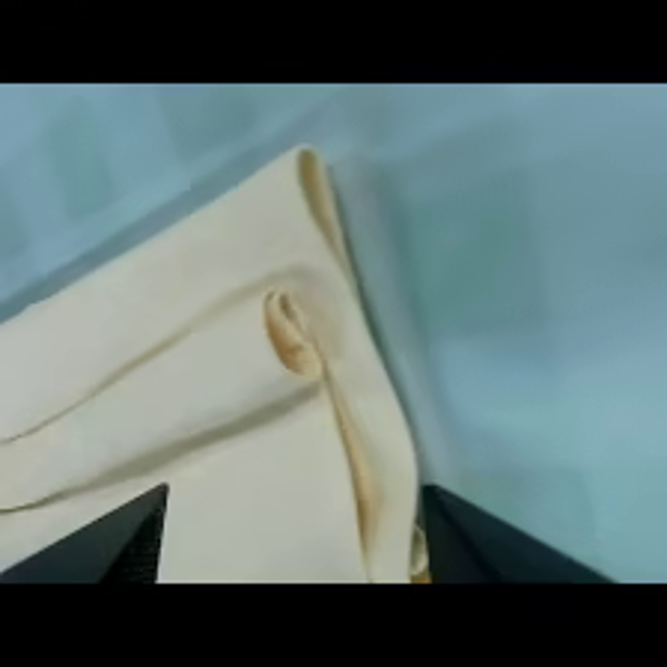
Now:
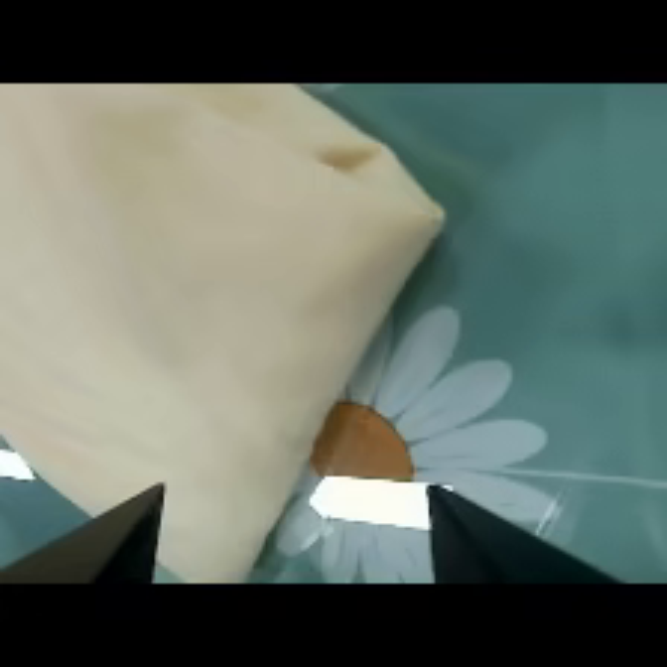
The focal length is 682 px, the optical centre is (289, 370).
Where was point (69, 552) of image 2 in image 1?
on the gripper
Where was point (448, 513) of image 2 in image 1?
on the gripper
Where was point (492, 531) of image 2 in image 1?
on the gripper
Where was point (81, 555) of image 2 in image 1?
on the gripper
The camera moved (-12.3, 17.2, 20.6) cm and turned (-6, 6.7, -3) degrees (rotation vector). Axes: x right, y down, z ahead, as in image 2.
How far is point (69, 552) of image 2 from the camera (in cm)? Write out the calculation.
Same point in image 1: it moves with the camera, so can't triangulate
Depth: about 14.5 cm
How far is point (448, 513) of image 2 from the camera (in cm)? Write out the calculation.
Same point in image 1: it moves with the camera, so can't triangulate
Depth: about 17.6 cm
